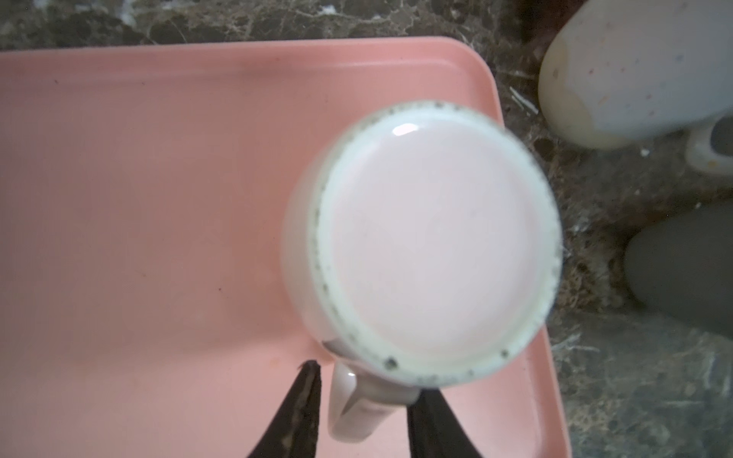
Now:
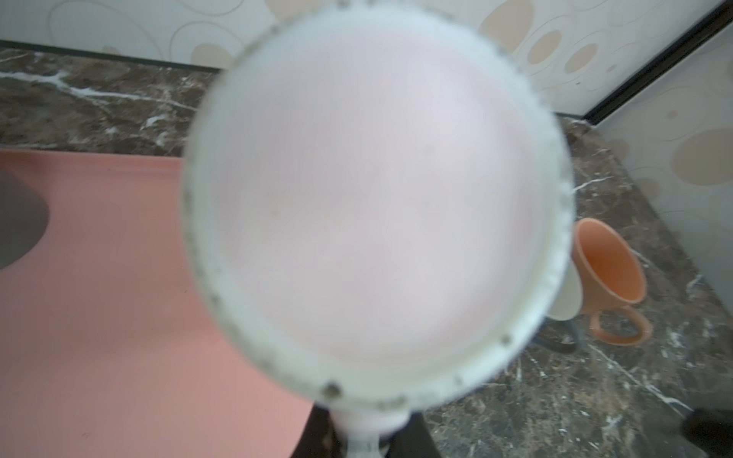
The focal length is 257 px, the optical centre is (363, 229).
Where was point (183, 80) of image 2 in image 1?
out of view
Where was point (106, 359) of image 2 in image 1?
[132, 395]
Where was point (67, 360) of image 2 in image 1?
[80, 399]
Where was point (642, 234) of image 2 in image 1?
out of view
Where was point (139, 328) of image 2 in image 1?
[166, 348]
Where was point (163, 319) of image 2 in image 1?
[196, 333]
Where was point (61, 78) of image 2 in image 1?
out of view
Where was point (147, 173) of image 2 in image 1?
[118, 84]
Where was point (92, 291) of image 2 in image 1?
[87, 296]
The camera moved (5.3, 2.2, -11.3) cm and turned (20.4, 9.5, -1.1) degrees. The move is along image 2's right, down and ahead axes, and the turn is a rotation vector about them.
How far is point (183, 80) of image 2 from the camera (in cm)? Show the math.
Match in image 1: out of view, so can't triangulate
Estimated depth ≈ 30.9 cm
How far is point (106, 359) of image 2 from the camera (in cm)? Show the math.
Match in image 1: (132, 395)
Lens distortion: small, but non-square pixels can throw off triangulation
Estimated depth ≈ 18.5 cm
